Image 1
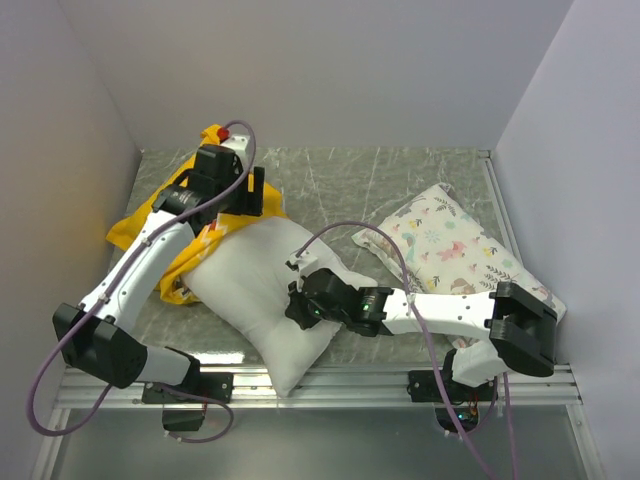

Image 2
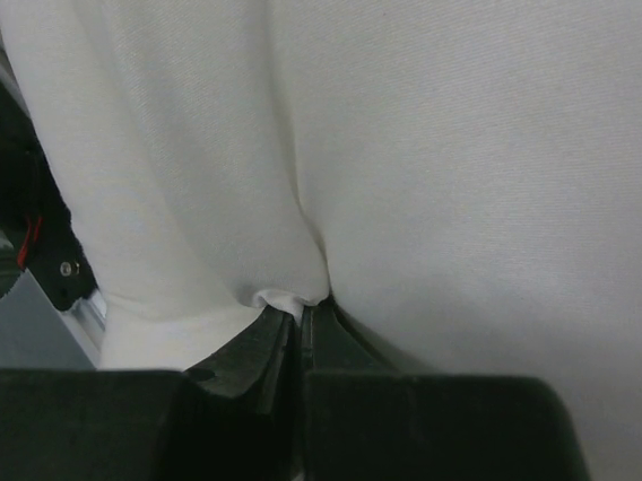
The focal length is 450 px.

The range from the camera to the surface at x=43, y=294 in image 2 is 327 mm.
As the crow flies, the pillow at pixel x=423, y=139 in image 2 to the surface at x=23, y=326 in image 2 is 359 mm.
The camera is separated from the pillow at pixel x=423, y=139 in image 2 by 93 mm.
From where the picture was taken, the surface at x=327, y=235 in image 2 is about 120 mm away.
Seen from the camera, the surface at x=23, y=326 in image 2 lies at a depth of 335 mm.
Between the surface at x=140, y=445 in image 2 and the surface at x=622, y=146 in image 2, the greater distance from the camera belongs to the surface at x=622, y=146 in image 2.
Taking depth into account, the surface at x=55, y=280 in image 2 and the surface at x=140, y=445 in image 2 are 333 mm apart.
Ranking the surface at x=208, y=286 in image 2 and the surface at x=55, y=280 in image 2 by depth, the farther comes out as the surface at x=55, y=280 in image 2.
